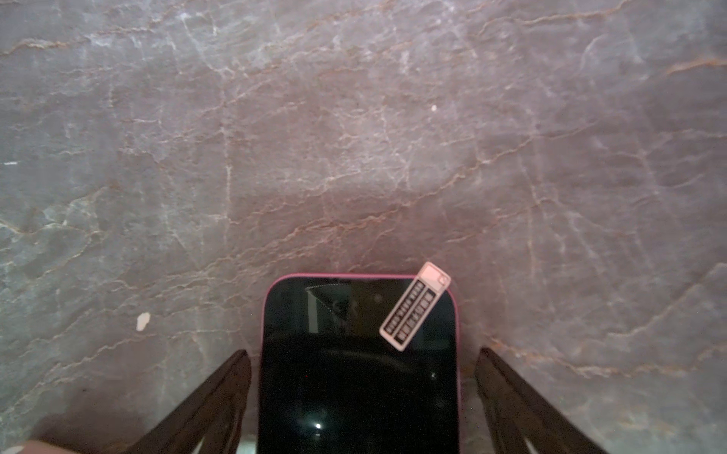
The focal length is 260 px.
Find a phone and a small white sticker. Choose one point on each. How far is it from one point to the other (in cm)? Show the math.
Phone: pixel (352, 394), depth: about 9.0 cm
Small white sticker: pixel (412, 308), depth: about 9.1 cm
Offset in the image plane: about 3.5 cm
Depth offset = 9.1 - 9.0 = 0.1 cm
Total distance = sqrt(offset in the image plane^2 + depth offset^2) = sqrt(3.5^2 + 0.1^2) = 3.5 cm
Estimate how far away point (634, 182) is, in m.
0.102
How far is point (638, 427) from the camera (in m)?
0.091
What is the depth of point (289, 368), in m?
0.092
